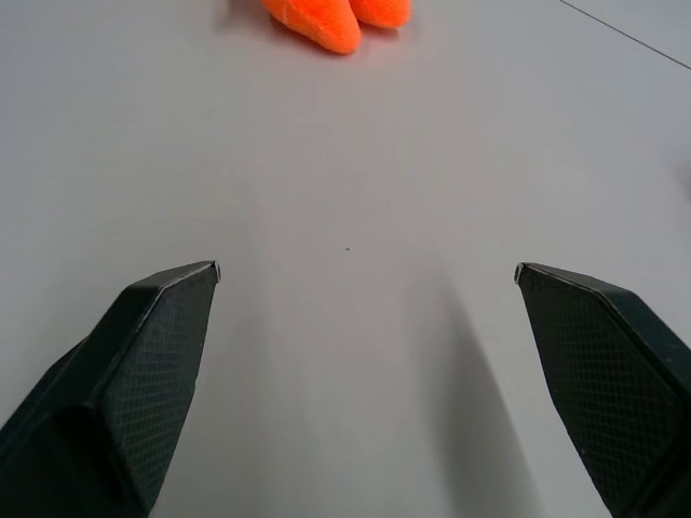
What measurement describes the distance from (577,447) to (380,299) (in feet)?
0.20

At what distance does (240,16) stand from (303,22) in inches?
1.70

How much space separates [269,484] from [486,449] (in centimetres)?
5.3

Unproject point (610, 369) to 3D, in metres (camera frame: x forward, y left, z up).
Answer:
(0.066, -0.043, -0.018)

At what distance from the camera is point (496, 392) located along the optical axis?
0.11 meters

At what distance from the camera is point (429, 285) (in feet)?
0.42

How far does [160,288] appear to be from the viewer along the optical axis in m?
0.07

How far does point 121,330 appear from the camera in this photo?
0.06 metres

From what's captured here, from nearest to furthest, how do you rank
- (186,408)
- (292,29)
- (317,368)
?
(186,408) → (317,368) → (292,29)

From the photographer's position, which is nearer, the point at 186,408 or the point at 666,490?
the point at 666,490

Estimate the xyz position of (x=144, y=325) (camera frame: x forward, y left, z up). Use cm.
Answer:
(6.4, 3.0, -1.0)

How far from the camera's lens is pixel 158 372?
0.223ft

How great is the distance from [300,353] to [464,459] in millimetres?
48

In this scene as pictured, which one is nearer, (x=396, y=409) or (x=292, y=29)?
(x=396, y=409)

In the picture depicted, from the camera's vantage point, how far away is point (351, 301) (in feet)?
0.41

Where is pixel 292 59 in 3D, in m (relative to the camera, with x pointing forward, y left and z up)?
(0.204, 0.023, 0.095)

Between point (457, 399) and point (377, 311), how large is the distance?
3.2 centimetres

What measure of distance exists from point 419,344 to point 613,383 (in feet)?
0.18

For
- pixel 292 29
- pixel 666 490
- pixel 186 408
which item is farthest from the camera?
pixel 292 29

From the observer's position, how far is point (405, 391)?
0.11 meters

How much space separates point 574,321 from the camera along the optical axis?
77 mm

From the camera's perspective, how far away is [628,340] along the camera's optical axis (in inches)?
2.46

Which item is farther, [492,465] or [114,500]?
[492,465]
